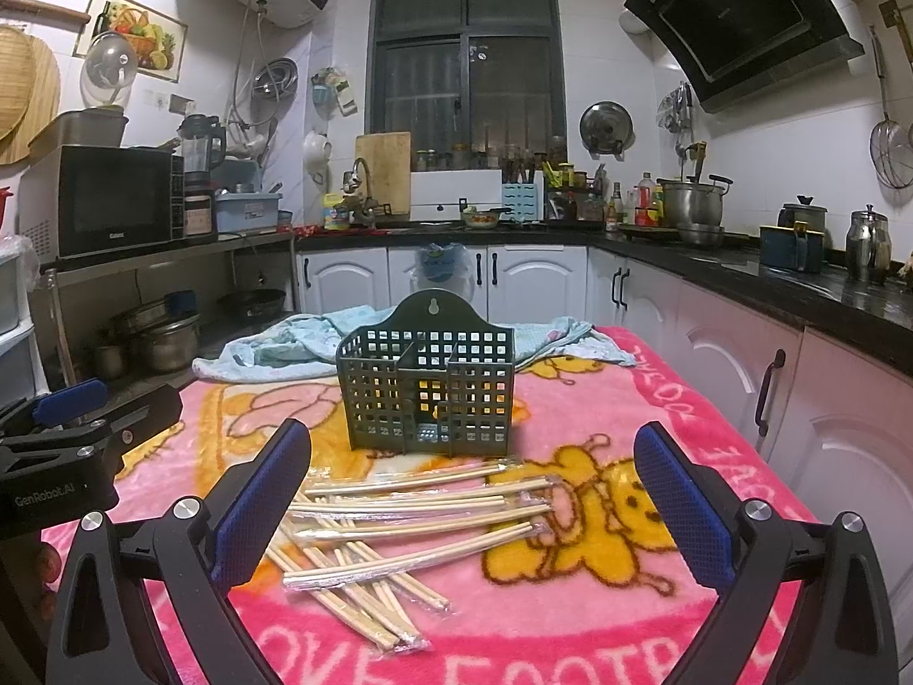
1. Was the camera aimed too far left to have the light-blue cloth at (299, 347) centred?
no
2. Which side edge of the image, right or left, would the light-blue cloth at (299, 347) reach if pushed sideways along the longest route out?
right
